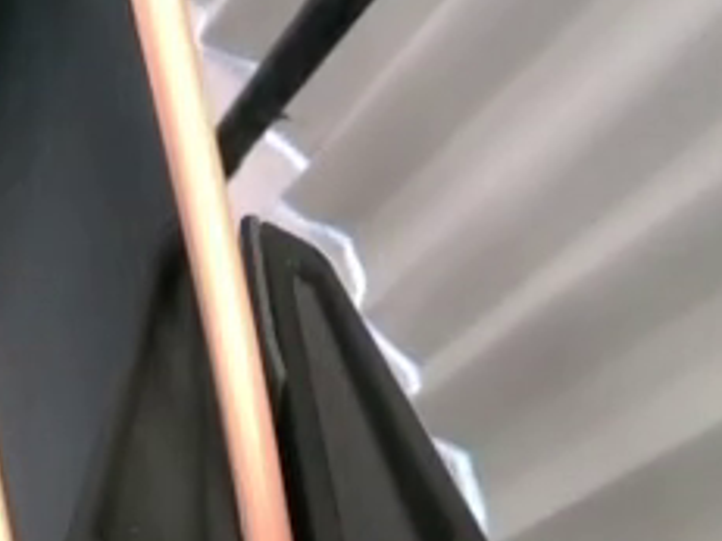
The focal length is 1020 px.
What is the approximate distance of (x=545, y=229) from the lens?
4.826ft

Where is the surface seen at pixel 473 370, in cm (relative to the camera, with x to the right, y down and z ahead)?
(15.7, 14.7, 154.0)

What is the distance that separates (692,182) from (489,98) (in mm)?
360

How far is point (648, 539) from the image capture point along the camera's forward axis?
4.620 ft

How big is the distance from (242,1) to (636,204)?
80.1 centimetres

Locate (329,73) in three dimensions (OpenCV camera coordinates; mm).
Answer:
(-56, -324, 1680)

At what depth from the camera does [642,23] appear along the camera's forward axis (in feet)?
4.325

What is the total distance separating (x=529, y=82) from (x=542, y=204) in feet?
0.578

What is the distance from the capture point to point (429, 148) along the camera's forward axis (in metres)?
1.639

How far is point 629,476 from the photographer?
54.93 inches

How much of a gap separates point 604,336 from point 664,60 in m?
0.360

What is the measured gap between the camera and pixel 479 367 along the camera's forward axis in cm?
153.1

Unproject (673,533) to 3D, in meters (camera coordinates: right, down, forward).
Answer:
(0.389, 0.336, 1.384)

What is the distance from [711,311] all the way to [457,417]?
1.378 ft

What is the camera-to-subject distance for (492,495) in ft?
5.179

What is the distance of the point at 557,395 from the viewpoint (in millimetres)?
1490

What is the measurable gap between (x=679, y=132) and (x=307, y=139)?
659 millimetres

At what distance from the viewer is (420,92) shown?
1.576 meters
